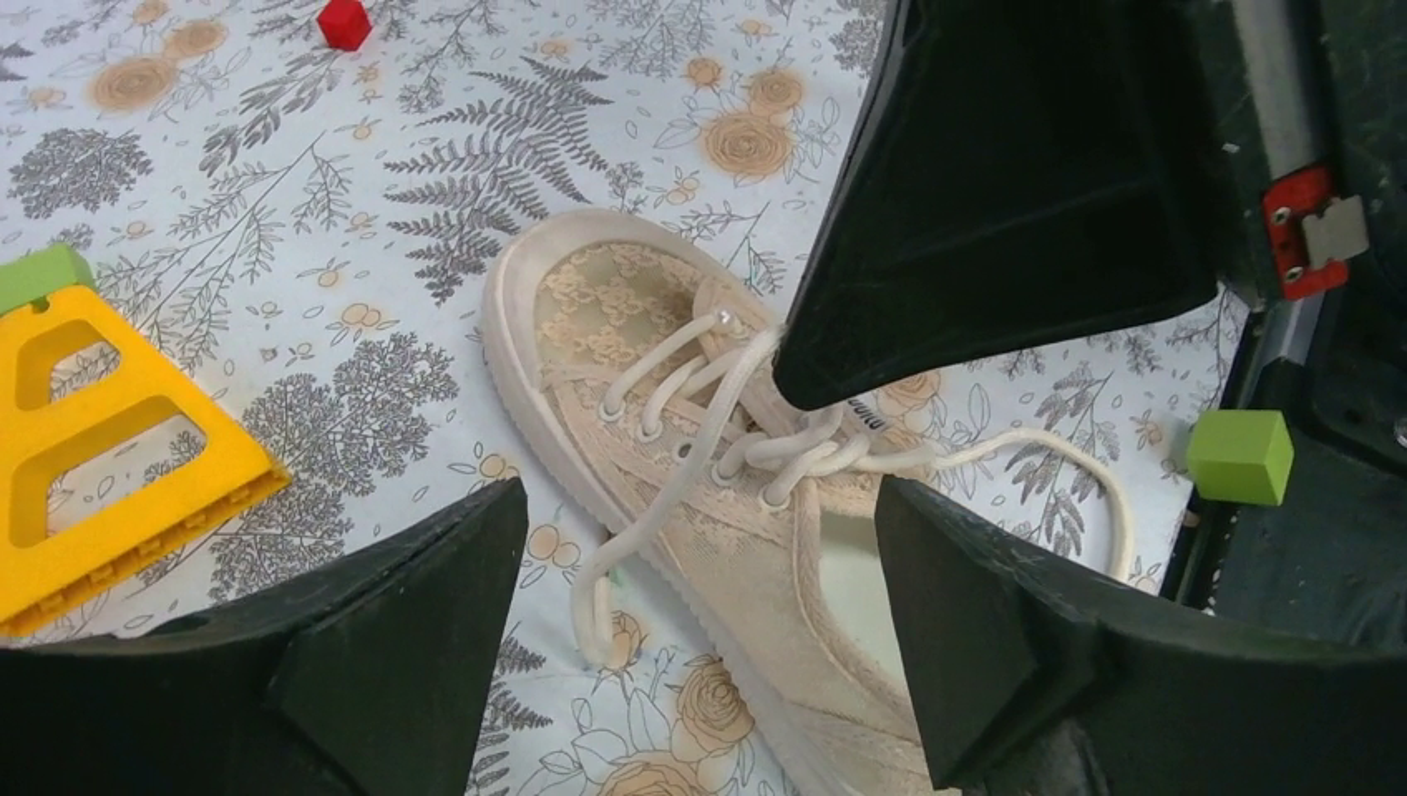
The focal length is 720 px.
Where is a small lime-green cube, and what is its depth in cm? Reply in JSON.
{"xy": [1238, 448], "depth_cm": 25.7}
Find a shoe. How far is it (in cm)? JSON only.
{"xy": [725, 481], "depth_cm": 19.8}
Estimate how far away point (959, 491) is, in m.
0.27
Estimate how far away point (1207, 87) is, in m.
0.09
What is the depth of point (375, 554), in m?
0.10
